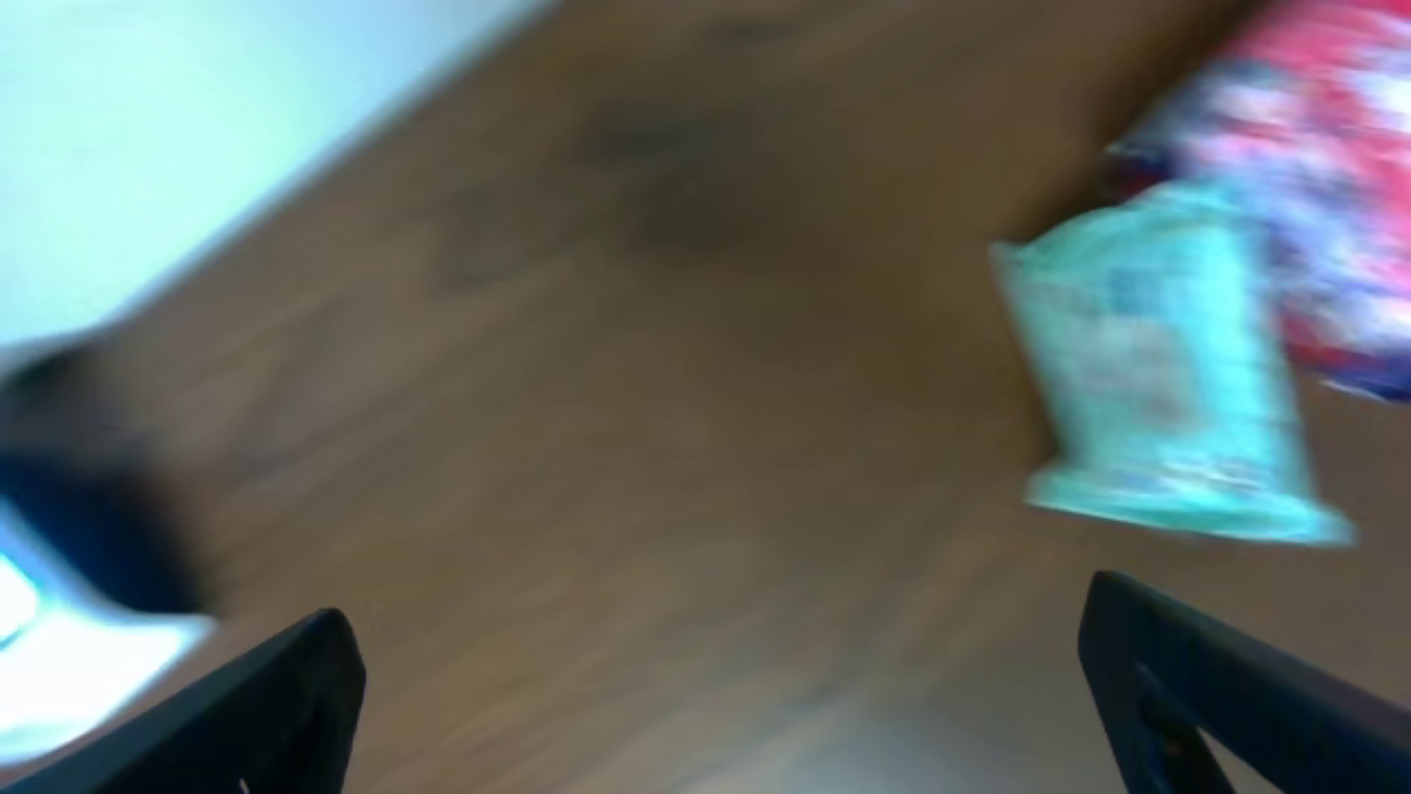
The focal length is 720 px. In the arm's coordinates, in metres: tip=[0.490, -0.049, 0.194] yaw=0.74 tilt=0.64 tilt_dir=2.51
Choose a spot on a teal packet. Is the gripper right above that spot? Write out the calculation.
Teal packet: pixel (1134, 287)
Going straight down, the gripper lands at: (772, 578)
Error right in the image ≈ 0.131 m
Error up in the image ≈ 0.103 m
Image right, in the arm's axes = (cos(yaw), sin(yaw)) = (cos(0.74), sin(0.74)) = (0.738, 0.674)
Image up, in the arm's axes = (-sin(yaw), cos(yaw)) = (-0.674, 0.738)
Move = error right × image right + error up × image up = 0.131 × (0.738, 0.674) + 0.103 × (-0.674, 0.738) = (0.027, 0.164) m
New position = tip + move = (0.490, -0.049) + (0.027, 0.164) = (0.517, 0.115) m
Length of the move = √(0.027² + 0.164²) = 0.166 m
Lined up (within 0.02 m)? 0.166 ≥ 0.02, so no
